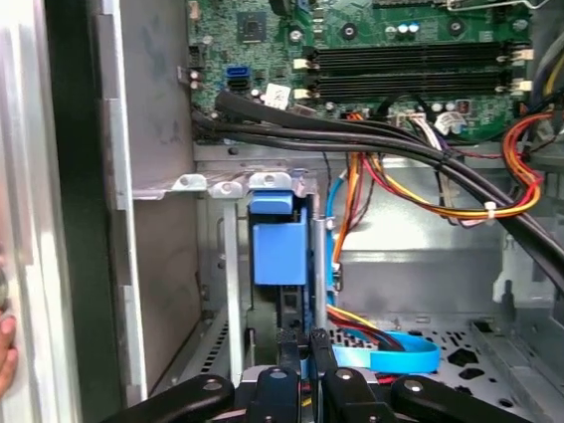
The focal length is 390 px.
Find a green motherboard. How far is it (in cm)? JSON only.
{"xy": [355, 7], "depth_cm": 28.2}
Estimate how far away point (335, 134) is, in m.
0.226
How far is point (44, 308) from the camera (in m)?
0.357
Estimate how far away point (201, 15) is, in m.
0.293
